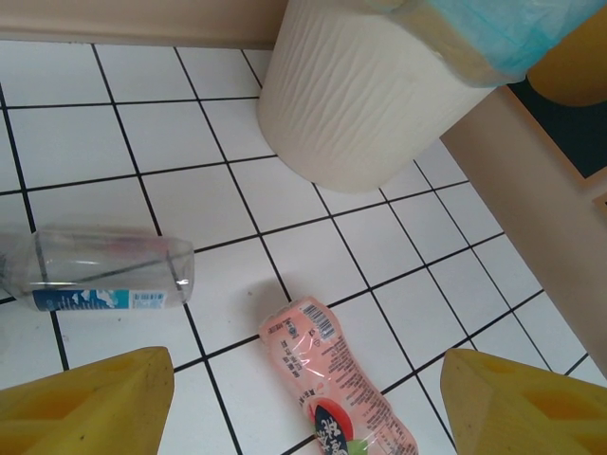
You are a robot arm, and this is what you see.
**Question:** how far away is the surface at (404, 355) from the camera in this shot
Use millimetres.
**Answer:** 406 mm

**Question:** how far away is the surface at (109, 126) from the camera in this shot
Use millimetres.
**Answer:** 405 mm

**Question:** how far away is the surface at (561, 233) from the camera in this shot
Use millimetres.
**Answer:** 580 mm

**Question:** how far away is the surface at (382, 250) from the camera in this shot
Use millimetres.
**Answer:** 469 mm

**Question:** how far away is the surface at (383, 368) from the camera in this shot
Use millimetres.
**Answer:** 390 mm

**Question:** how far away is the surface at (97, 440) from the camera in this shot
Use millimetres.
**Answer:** 62 mm

